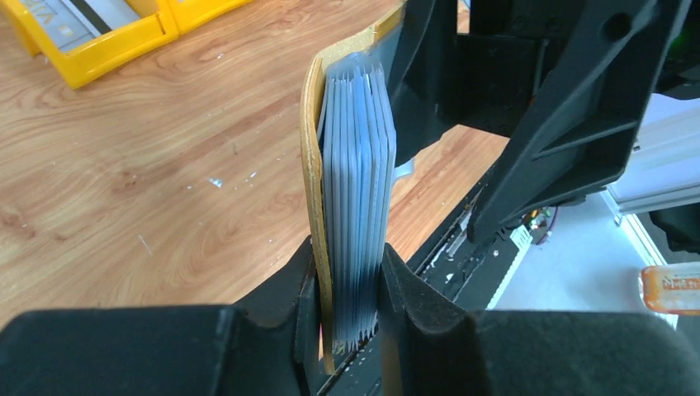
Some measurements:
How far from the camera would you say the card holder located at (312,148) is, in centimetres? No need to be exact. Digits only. 9
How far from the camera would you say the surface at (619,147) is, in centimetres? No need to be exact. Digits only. 14
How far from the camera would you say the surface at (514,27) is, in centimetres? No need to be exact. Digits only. 16
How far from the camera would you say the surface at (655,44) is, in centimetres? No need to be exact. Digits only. 12
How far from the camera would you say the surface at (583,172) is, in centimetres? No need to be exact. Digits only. 15
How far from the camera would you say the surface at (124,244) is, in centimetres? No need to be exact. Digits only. 33
